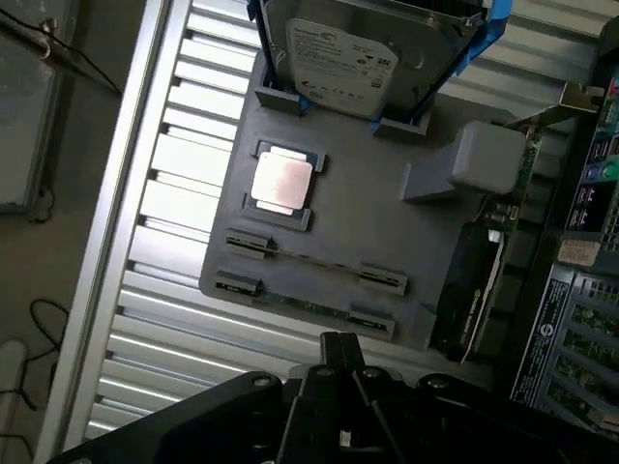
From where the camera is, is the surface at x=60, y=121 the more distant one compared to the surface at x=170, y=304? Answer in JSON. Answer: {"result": true}
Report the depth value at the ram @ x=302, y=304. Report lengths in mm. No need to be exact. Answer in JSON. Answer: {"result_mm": 315}
